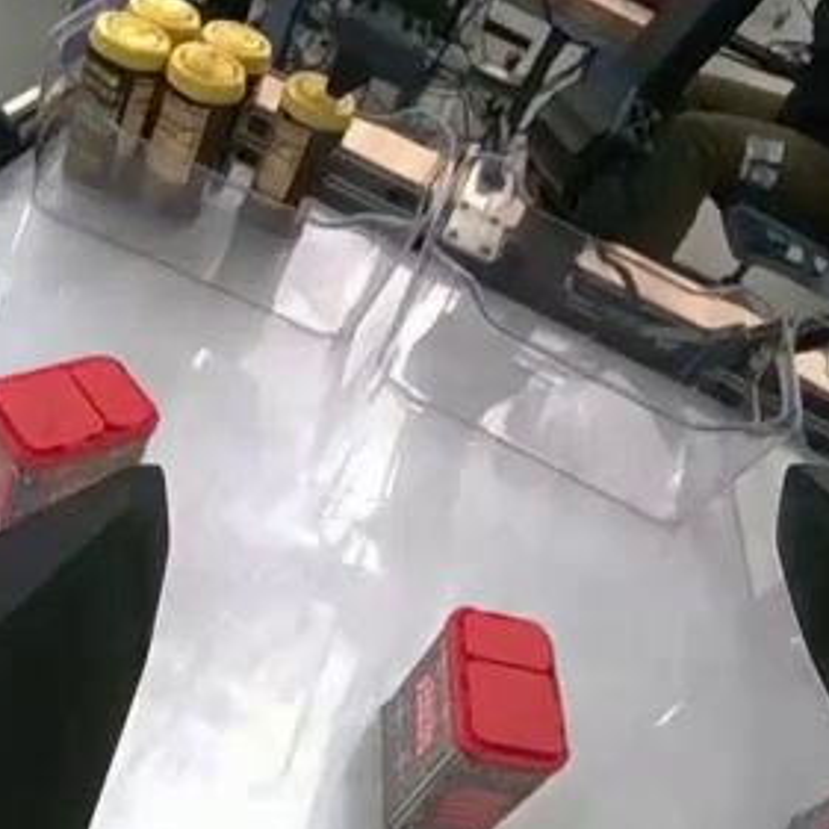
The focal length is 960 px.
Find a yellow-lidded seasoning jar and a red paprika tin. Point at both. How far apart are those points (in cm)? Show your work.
Yellow-lidded seasoning jar: at (131, 45), depth ≈ 58.3 cm
Red paprika tin: at (470, 712), depth ≈ 36.1 cm
Gap in the image plane ≈ 37.4 cm
Depth gap = 58.3 - 36.1 = 22.2 cm
Total distance = √(gap in the image plane² + depth gap²) = √(37.4² + 22.2²) = 43.5 cm
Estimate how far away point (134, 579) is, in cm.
9.4
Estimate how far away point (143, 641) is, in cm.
9.9
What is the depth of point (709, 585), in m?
0.594
